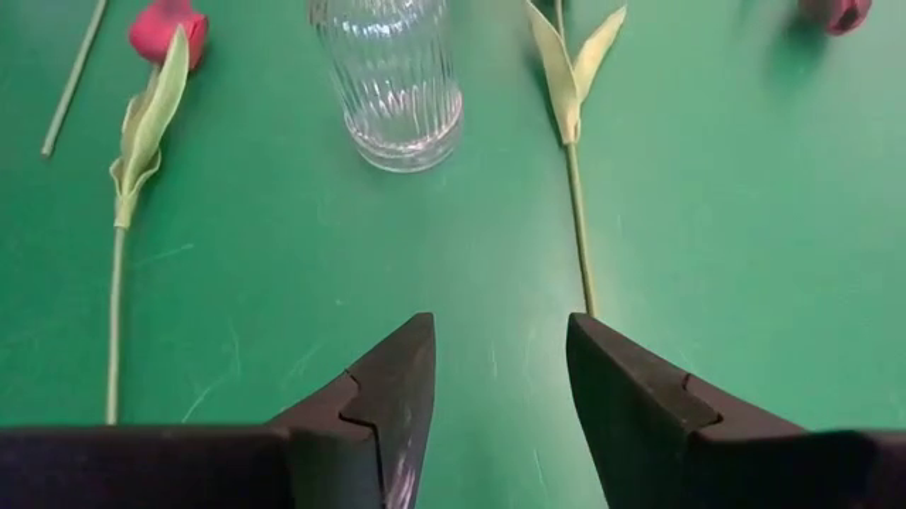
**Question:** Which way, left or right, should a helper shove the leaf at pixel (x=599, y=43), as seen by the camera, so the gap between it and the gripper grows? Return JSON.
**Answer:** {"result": "right"}

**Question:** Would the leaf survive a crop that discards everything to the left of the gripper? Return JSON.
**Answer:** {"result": "yes"}

